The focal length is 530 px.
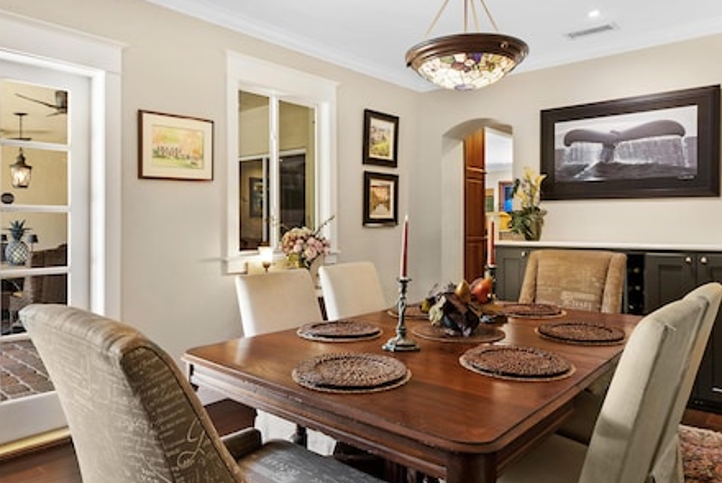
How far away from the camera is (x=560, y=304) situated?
302cm

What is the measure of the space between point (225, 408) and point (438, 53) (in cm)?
247

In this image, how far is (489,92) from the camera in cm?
459

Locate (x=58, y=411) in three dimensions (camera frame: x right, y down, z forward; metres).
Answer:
(-1.61, 0.90, 2.78)

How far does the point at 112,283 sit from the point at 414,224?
9.26 feet

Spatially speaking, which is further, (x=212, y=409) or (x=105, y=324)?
(x=212, y=409)

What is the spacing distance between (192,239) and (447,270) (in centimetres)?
272

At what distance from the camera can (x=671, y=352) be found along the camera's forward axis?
1.27 m

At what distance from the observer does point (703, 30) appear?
3578 mm

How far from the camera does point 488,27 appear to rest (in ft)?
11.9

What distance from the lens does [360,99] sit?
4.41 m

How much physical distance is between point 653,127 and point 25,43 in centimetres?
390

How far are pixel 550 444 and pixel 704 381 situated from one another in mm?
2256

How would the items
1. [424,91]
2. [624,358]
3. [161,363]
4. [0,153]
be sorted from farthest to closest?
[424,91] > [0,153] > [624,358] > [161,363]

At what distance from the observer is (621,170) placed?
3.94 meters

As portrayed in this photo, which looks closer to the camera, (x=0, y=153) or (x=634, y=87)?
(x=0, y=153)

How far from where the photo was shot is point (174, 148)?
10.2ft

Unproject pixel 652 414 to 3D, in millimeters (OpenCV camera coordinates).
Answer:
(719, 428, 1333)

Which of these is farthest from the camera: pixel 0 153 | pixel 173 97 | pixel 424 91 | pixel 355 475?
pixel 424 91

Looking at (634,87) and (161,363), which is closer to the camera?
(161,363)

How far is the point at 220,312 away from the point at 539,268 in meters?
1.99

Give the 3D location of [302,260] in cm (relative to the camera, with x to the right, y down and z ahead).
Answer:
(-39, 13, 355)

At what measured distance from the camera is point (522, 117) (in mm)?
4407
